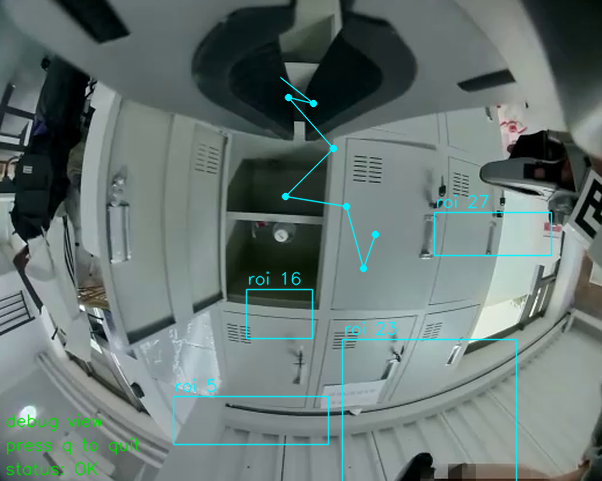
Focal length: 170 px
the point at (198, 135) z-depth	11.5 inches
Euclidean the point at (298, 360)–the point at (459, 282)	21.0 inches
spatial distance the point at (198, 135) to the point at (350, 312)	21.4 inches
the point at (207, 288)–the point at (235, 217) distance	7.5 inches
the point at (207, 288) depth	15.2 inches
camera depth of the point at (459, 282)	16.6 inches
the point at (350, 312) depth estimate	17.1 inches
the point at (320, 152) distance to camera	18.9 inches
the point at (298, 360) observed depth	18.3 inches
